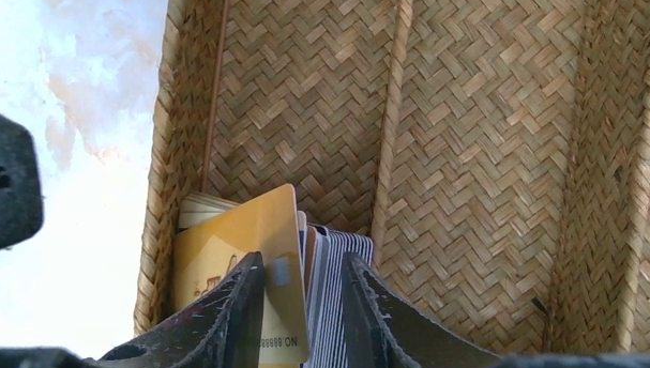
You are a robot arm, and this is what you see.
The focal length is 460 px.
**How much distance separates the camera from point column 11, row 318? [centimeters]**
23.3 cm.

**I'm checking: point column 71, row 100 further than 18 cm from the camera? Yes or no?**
Yes.

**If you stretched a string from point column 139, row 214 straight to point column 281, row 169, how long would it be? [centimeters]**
7.5 cm.

